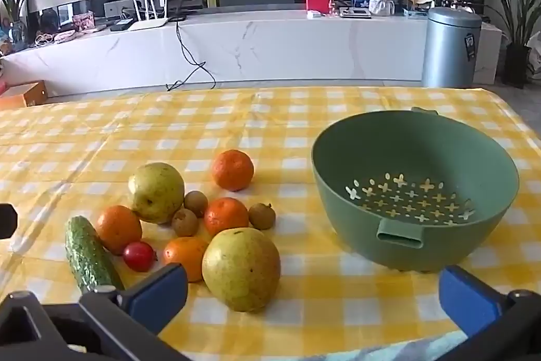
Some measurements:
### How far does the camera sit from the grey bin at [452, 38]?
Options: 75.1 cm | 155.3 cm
155.3 cm

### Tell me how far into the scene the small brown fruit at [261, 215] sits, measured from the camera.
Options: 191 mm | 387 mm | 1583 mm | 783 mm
387 mm

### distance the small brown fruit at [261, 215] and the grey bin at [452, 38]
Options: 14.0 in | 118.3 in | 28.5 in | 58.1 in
58.1 in

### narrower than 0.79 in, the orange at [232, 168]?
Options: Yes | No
No

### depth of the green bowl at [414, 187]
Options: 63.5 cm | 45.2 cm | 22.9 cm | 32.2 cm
45.2 cm

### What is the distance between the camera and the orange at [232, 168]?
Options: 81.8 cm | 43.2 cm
43.2 cm

